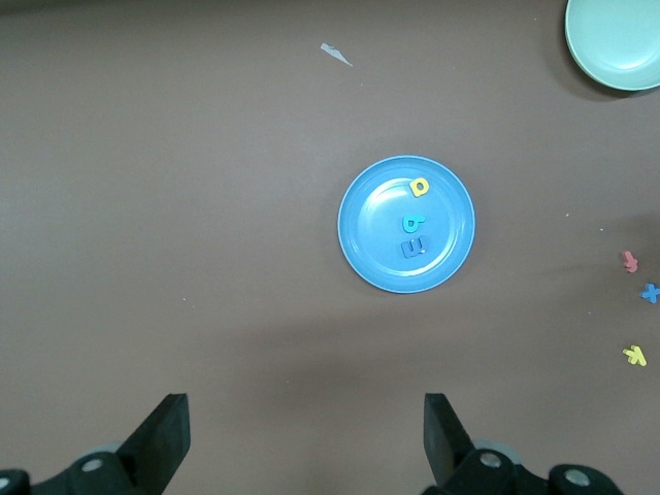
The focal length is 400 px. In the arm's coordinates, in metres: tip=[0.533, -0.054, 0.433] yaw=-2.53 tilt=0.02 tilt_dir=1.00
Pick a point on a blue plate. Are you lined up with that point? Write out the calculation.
Blue plate: at (406, 239)
Spot straight below the gripper: (332, 265)
Gap right in the image ≈ 0.111 m
Gap up in the image ≈ 0.038 m
Image right, in the arm's axes = (cos(yaw), sin(yaw)) = (cos(-2.53), sin(-2.53)) = (-0.819, -0.574)
Image up, in the arm's axes = (-sin(yaw), cos(yaw)) = (0.574, -0.819)
Move = gap right · image right + gap up · image up = 0.111 · (-0.819, -0.574) + 0.038 · (0.574, -0.819) = (-0.069, -0.095) m
Target = tip + move = (0.533, -0.054) + (-0.069, -0.095) = (0.464, -0.149) m
Distance to move = √((-0.069)² + (-0.095)²) = 0.117 m
Lined up (within 0.02 m)? 0.117 ≥ 0.02, so no
